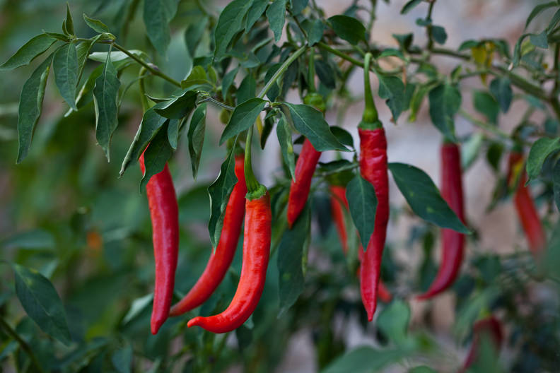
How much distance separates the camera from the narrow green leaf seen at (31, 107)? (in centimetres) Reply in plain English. Measured from the camera, the narrow green leaf seen at (31, 107) is 43.5 centimetres away.
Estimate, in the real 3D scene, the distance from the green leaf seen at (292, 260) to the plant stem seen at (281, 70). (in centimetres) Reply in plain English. Going straight from the green leaf seen at (292, 260) to the plant stem seen at (281, 70) covers 11.1 centimetres.
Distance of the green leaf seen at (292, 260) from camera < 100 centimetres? Yep.
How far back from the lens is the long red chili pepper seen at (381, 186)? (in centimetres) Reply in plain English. The distance between the lens and the long red chili pepper seen at (381, 186) is 47.0 centimetres.
